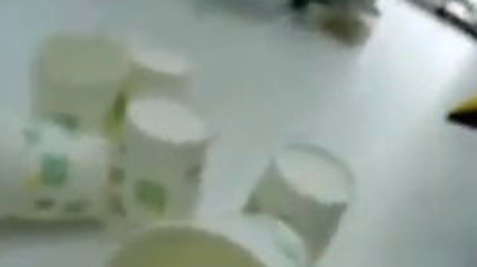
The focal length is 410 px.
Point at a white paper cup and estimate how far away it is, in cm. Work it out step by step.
Pixel: (306, 187)
Opposite edges: (265, 169), (338, 218)
Apparent size = √((338 - 265)² + (218 - 169)²) = 88 px
Physical size ≈ 5.0 cm
Distance from the camera = focal length × physical size / apparent size = 410 × 5.0 / 88 = 23.3 cm
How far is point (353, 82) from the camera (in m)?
0.63
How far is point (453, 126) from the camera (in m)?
0.66
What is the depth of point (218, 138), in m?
0.38
